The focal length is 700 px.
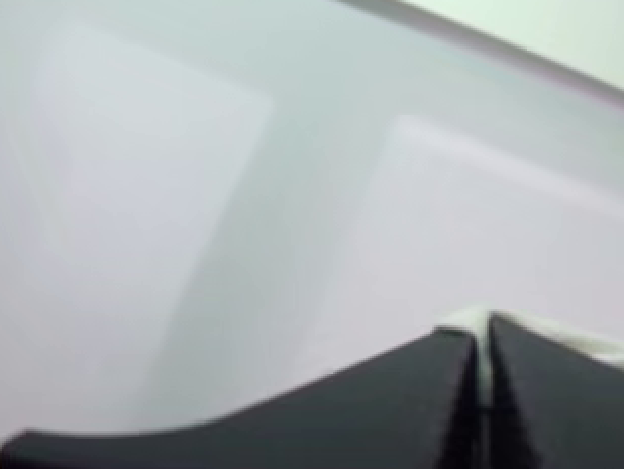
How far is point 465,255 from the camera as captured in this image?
74.1 centimetres

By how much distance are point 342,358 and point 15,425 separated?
0.360 m

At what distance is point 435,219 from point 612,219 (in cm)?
21.0

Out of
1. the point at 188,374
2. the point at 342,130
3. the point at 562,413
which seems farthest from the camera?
the point at 342,130

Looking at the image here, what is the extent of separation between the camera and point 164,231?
751 mm

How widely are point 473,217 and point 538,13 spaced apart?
0.287 metres

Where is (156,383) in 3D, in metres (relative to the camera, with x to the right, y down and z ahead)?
(-0.164, 0.152, 0.697)

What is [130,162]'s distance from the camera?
77.7cm

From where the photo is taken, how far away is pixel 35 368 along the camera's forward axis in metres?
0.698

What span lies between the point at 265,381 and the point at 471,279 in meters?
0.243

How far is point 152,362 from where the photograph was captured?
27.75 inches

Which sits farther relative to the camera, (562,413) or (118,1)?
(118,1)

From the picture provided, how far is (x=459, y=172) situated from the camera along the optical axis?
77.2 cm

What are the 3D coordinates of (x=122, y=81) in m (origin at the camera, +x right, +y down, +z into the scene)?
(-0.236, -0.176, 0.812)

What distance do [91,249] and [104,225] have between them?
0.100 feet

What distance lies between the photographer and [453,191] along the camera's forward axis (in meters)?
0.765

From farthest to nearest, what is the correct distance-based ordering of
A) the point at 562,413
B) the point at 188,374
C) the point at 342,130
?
the point at 342,130
the point at 188,374
the point at 562,413

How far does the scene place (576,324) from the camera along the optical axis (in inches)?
27.99

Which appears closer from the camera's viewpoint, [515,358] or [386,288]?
[515,358]

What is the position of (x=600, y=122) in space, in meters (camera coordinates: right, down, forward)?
(0.351, -0.136, 0.792)

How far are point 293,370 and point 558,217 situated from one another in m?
0.340

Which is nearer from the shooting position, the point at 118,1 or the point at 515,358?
the point at 515,358

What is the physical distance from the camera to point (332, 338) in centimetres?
71.3
